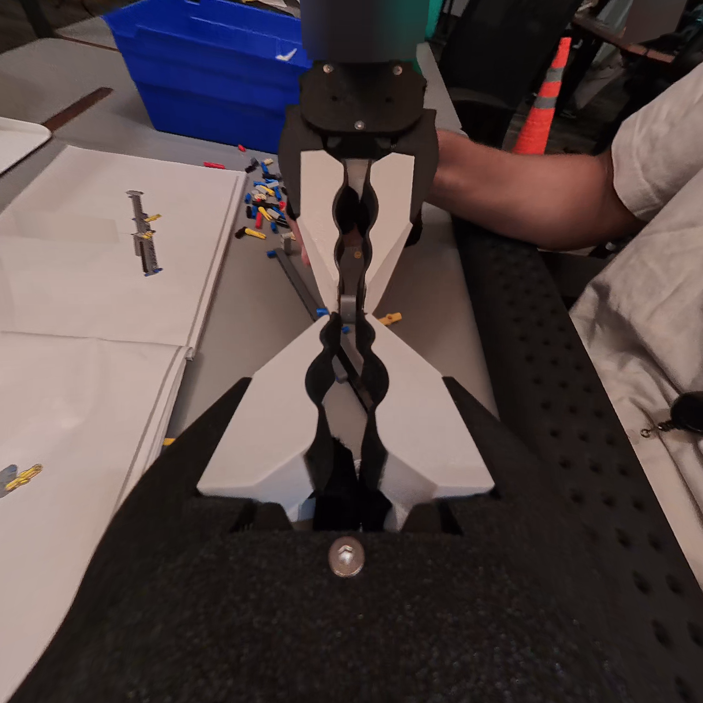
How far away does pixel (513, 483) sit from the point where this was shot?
6.5 cm.
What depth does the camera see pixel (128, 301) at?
23.7 cm.
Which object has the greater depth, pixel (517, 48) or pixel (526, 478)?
Pixel (517, 48).
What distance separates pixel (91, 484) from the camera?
16.6 cm.
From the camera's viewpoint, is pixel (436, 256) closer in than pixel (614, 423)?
No.
